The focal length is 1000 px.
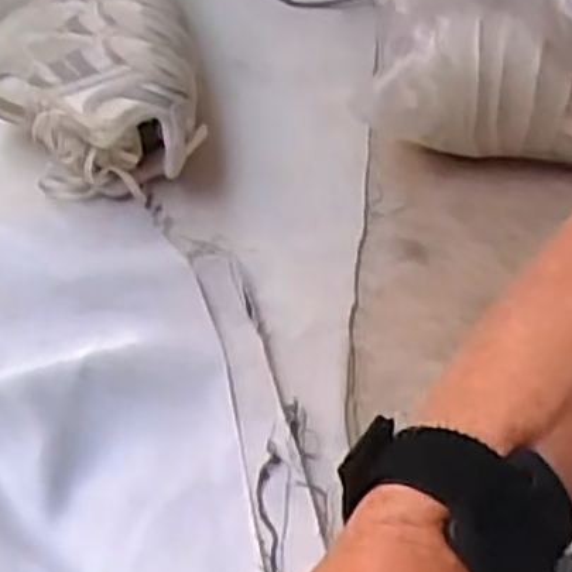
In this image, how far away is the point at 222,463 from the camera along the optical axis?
2.523 feet

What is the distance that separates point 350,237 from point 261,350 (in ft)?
0.561

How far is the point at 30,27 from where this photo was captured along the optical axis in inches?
38.46

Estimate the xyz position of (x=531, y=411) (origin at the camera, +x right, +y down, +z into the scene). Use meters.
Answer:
(0.063, 0.032, 0.256)

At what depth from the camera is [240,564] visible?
2.350 ft

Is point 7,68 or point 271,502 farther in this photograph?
point 7,68

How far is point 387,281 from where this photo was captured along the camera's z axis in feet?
3.048

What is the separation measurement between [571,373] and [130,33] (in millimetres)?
749

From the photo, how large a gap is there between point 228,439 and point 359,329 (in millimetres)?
171

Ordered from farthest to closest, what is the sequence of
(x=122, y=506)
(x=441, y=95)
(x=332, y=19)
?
(x=332, y=19), (x=441, y=95), (x=122, y=506)

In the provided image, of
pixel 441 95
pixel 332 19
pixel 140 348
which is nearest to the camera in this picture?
pixel 140 348

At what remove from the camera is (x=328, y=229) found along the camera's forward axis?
955mm

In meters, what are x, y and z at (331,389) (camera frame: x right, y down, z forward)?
(0.037, 0.086, 0.825)

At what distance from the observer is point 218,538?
28.74 inches

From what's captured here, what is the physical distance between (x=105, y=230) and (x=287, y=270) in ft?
0.583

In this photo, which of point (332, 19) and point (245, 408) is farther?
point (332, 19)

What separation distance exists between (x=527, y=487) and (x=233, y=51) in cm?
98.2

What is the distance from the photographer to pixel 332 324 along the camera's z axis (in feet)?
2.897

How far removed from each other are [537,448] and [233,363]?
23.00 inches

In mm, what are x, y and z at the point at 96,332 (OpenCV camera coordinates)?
(-161, 40, 843)

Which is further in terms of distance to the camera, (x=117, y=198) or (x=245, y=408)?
(x=117, y=198)

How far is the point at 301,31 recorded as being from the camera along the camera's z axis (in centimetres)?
118.9

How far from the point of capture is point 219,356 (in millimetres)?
828
